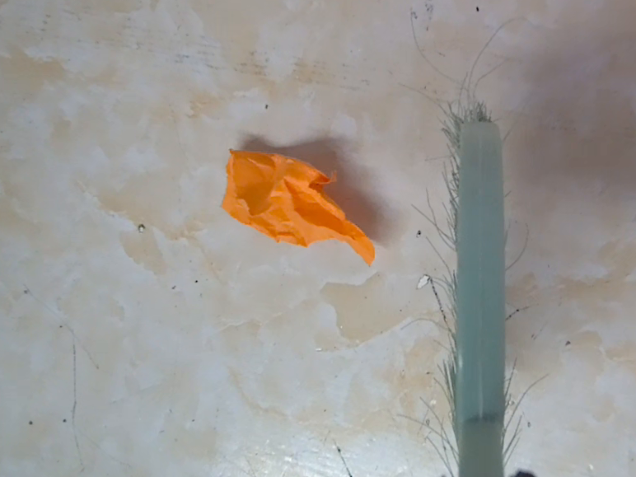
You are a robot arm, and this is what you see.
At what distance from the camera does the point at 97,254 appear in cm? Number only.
32.0
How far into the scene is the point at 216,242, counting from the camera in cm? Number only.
29.8
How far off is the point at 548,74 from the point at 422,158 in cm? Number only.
7.1
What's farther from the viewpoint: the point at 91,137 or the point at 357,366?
point at 91,137
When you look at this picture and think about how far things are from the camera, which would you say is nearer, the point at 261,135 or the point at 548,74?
point at 548,74
